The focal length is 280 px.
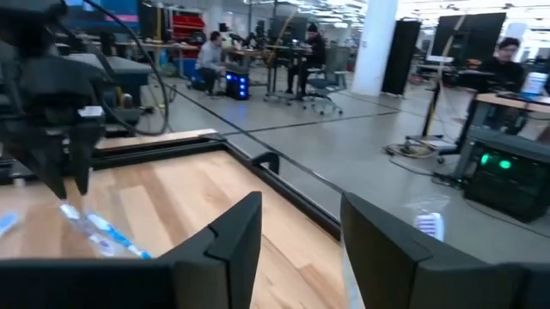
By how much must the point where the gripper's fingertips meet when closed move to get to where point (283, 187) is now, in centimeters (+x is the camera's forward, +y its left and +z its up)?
(45.5, -0.6, -4.6)

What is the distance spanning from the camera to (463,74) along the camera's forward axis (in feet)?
9.259

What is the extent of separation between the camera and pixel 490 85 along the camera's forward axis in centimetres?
267.7

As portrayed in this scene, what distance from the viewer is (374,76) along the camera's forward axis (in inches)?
235.76

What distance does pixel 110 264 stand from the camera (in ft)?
0.114

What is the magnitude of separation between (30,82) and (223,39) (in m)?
5.323

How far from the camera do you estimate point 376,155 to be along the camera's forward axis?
3197mm

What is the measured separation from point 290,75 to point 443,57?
2.753m

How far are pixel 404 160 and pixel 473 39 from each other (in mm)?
1358

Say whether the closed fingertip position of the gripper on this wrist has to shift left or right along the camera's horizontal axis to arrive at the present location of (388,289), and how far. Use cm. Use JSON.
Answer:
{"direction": "right", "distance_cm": 1.8}

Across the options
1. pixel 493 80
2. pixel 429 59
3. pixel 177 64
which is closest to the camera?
pixel 493 80

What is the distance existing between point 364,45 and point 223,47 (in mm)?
2955

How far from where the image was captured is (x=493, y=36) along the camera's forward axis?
8.375 ft

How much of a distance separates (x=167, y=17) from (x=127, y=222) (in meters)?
6.129

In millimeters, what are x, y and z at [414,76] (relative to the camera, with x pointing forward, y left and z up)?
(6311, -3177, 1790)

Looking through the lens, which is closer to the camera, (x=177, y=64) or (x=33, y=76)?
(x=33, y=76)

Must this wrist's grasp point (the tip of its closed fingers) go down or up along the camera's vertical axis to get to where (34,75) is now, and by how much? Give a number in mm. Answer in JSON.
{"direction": "up", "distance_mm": 96}

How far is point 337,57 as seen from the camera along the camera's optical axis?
4.726 meters

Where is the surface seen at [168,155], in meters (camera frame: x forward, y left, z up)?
(0.677, 0.258, -0.001)

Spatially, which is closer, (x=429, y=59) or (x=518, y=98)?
(x=518, y=98)

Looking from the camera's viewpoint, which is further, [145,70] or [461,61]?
[461,61]

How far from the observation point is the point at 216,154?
2.371 ft

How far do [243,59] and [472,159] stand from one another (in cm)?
415.2

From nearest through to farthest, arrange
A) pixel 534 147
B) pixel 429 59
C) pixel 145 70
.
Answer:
pixel 145 70 < pixel 534 147 < pixel 429 59

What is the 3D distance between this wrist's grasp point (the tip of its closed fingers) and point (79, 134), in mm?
312

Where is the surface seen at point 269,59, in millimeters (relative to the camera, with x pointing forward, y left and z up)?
(5098, 100, 1753)

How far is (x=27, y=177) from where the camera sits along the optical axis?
51.4 cm
